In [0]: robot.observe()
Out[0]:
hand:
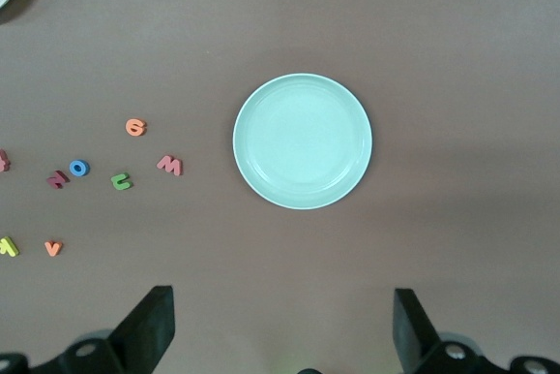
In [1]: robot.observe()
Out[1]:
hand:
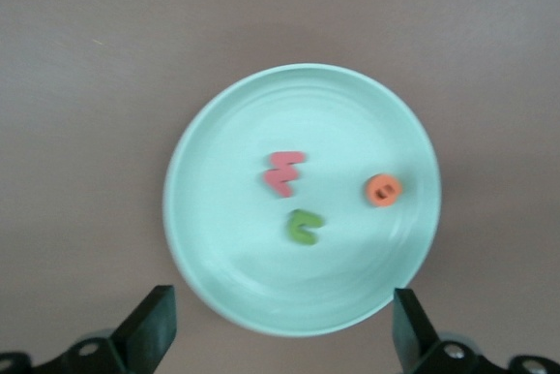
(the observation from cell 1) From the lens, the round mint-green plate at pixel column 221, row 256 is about 28.0 cm away.
